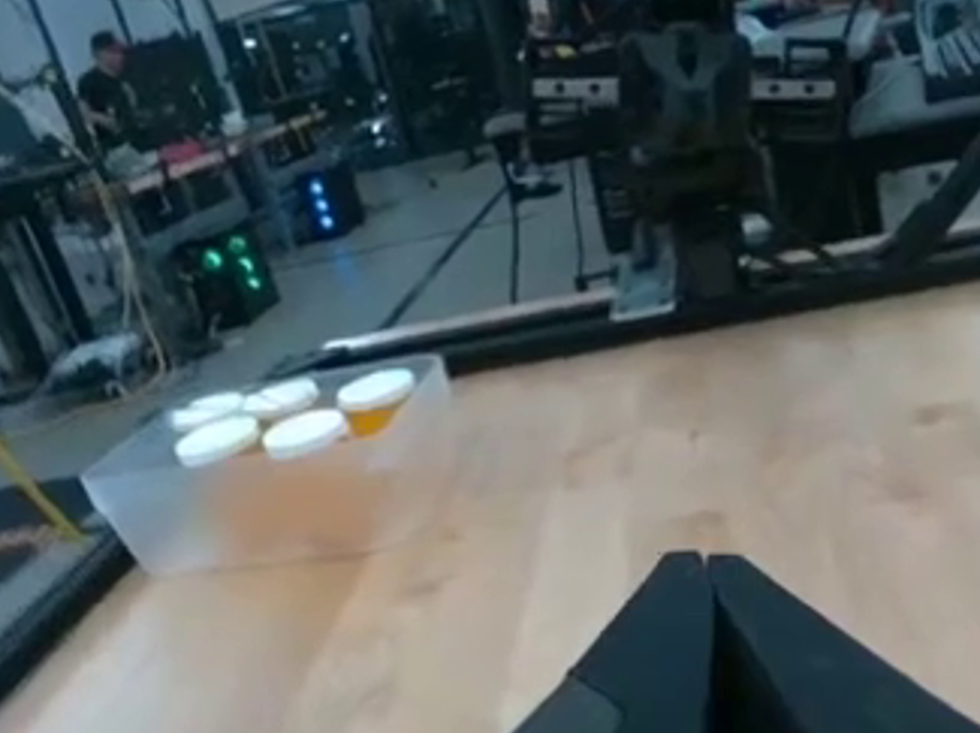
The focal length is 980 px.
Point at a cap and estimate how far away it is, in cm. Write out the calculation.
Pixel: (315, 432)
Endpoints: (265, 447), (345, 420)
Size in pixels = sqrt((345 - 265)**2 + (447 - 420)**2) = 84 px
Real size ~ 4.3 cm
Depth = focal length * real size / size in pixels = 980 * 4.3 / 84 = 50.2 cm
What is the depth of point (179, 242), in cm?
411.1
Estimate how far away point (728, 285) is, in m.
0.744
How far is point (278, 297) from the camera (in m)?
4.387
